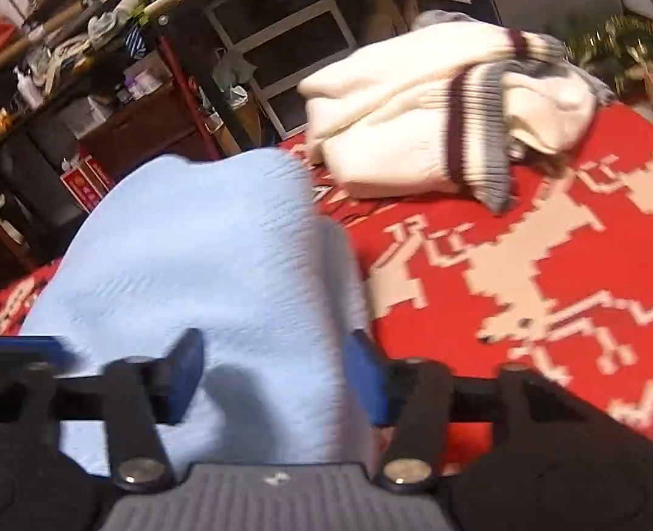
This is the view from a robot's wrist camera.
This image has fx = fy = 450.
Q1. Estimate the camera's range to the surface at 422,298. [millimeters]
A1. 254 millimeters or so.

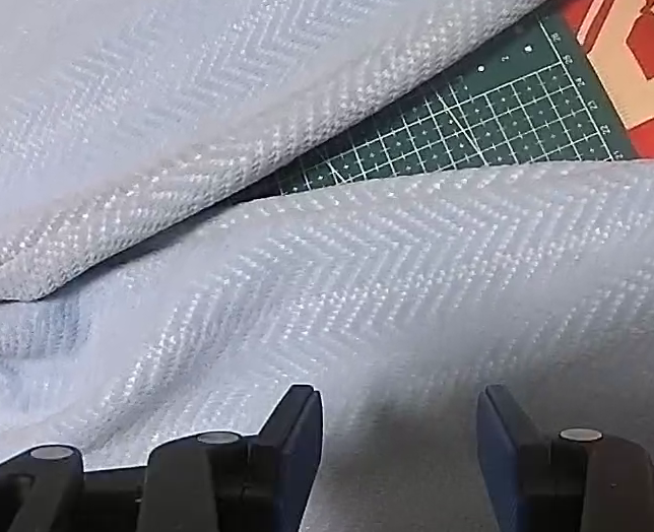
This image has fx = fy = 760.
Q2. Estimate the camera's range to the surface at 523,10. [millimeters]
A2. 248 millimeters or so.

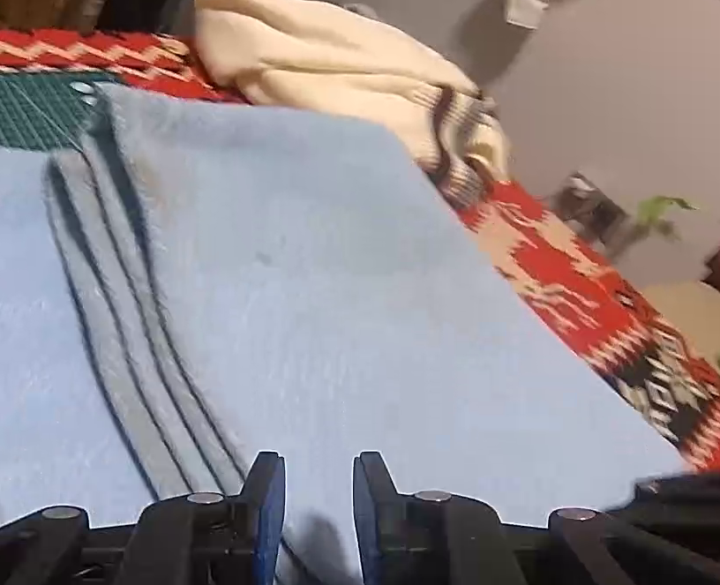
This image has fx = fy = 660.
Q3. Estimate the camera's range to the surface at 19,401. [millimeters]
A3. 183 millimeters or so.

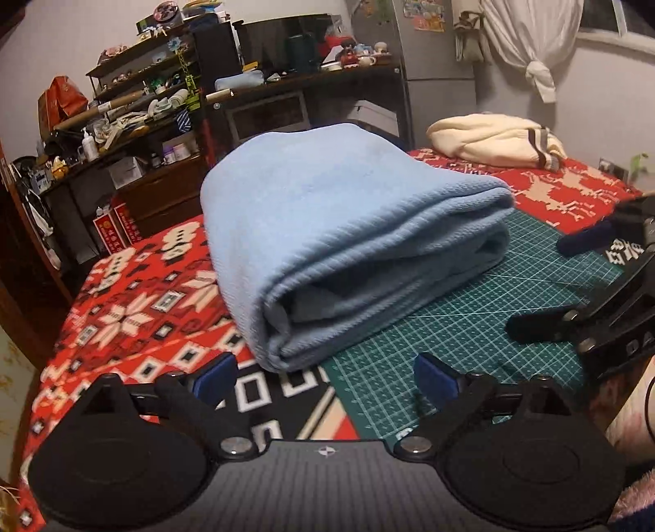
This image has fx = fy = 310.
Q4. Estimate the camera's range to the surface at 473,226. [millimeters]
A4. 203 millimeters or so.

